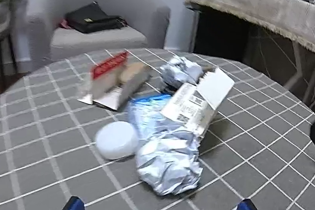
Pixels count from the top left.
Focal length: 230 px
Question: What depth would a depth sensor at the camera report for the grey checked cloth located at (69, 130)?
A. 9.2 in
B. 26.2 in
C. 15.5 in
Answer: A.

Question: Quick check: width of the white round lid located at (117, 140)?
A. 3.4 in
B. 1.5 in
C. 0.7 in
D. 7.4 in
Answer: B.

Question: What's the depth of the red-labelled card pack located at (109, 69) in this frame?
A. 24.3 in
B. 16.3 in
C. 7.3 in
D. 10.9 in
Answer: D.

